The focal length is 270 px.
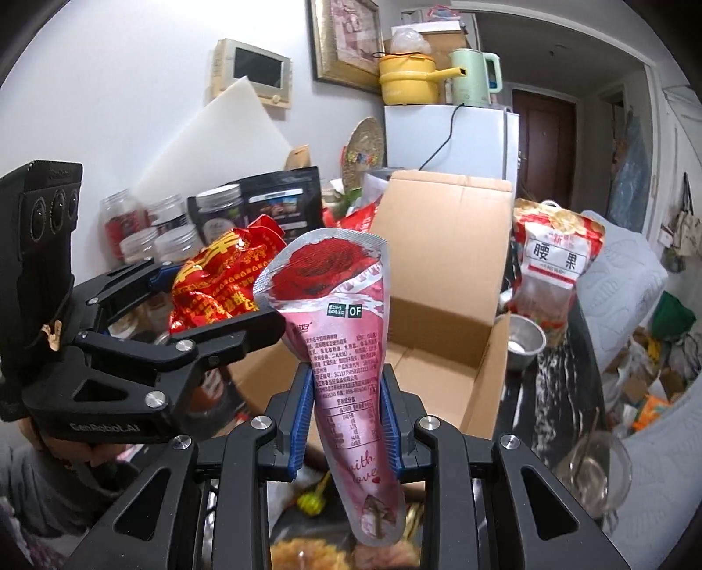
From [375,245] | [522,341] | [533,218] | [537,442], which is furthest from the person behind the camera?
[522,341]

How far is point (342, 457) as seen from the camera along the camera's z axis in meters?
0.105

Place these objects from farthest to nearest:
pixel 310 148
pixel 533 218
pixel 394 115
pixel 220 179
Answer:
pixel 394 115
pixel 310 148
pixel 220 179
pixel 533 218

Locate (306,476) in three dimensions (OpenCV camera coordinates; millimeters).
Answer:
(-39, 179, 230)

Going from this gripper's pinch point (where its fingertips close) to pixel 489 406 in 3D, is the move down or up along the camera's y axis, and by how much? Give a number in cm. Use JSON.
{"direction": "down", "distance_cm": 6.4}

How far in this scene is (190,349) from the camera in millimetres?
98

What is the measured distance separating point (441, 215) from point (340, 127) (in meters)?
0.602

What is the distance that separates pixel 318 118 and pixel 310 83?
117mm

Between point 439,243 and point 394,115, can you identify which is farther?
point 394,115

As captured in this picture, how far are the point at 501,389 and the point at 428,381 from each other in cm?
15.8

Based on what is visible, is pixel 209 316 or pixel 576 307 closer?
pixel 209 316

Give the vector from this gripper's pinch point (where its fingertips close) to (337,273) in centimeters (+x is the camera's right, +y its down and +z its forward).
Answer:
(-0.5, -4.9, 0.2)

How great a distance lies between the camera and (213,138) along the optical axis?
0.398m

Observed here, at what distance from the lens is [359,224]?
21.35 inches

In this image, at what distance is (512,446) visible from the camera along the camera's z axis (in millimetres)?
62

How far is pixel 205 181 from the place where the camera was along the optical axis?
41.9 centimetres

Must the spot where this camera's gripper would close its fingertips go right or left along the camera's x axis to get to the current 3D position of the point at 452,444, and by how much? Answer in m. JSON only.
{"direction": "right", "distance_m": 0.031}

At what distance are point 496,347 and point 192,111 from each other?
0.619 m

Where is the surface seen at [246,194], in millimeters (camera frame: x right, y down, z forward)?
(-151, -162, 376)

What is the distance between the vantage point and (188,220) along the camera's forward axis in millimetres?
351

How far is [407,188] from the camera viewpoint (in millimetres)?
431

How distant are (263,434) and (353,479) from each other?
5.7 centimetres

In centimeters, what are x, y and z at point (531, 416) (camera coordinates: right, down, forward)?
(26.3, 16.6, 29.0)

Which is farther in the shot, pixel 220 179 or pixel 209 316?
pixel 220 179

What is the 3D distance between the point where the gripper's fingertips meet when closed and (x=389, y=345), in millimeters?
310

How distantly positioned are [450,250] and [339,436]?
1.105ft

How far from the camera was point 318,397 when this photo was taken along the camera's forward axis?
113 millimetres
